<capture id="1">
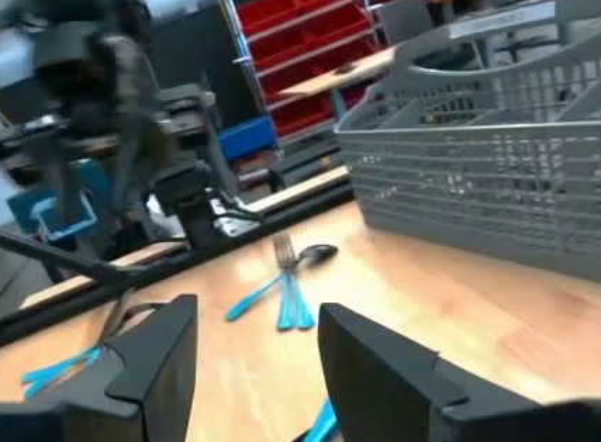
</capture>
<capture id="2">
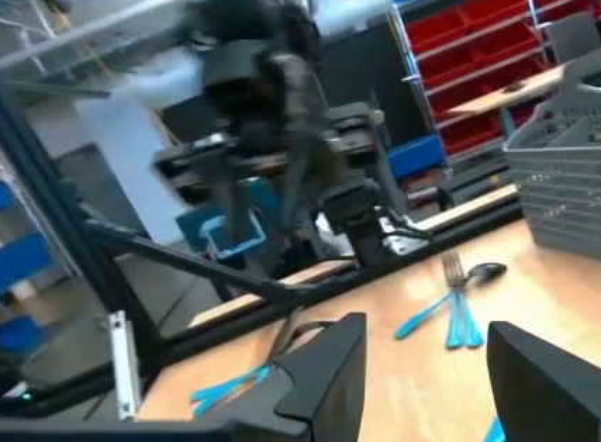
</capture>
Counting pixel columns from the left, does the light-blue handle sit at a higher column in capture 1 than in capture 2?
no
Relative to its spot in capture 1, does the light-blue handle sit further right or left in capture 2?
right
